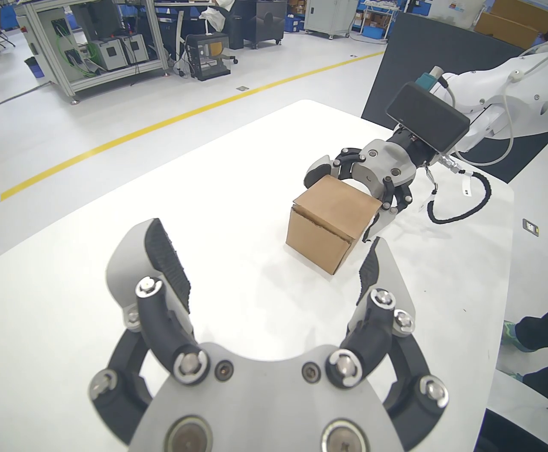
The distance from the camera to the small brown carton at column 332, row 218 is 0.7 ft.
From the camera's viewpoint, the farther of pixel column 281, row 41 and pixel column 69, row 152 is pixel column 281, row 41.
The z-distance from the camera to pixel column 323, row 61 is 10.5 ft.
